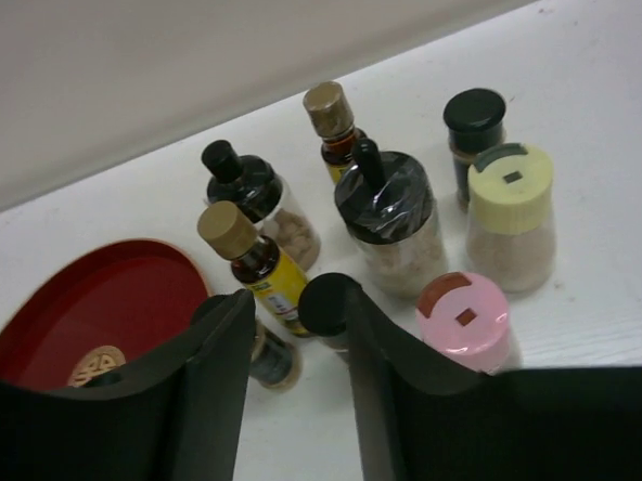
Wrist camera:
Input: Is the point at <317, 350> less than 530 mm away from where the picture was taken? Answer in JSON.
Output: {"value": true}
Input: Distance of the point at <396, 478> relative to the point at <406, 371>, in millimeters? Answer in JSON.
Output: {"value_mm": 17}
Input: In this image, is the point at <445, 372> over 37 mm away from the camera? Answer in JSON.
Output: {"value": true}
Input: Are the camera and the point at <406, 371> separated by more than 40 mm? Answer in JSON.
Output: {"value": true}
Input: Distance of the point at <296, 321> from the lens, in millimeters? Answer in JSON.
Output: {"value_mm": 327}
Input: How much distance separates the camera from the point at <626, 323>, in millimeters? Answer in JSON.
Output: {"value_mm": 285}
